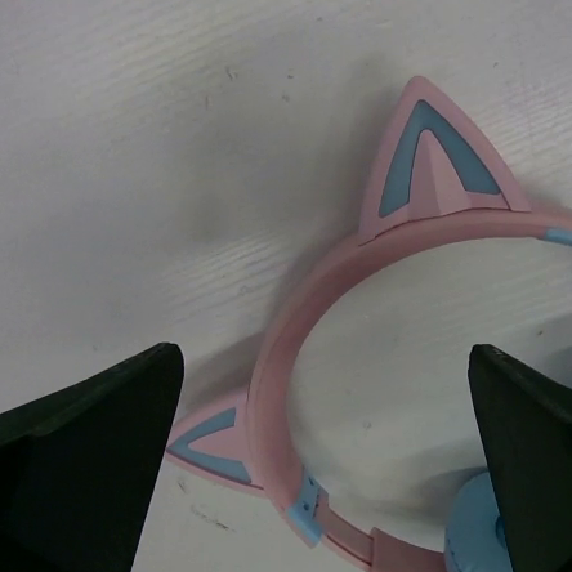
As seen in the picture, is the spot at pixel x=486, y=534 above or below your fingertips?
below
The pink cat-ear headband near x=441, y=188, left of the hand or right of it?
right
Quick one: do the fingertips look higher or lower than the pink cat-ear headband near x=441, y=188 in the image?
lower
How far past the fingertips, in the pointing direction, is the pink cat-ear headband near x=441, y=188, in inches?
1.6
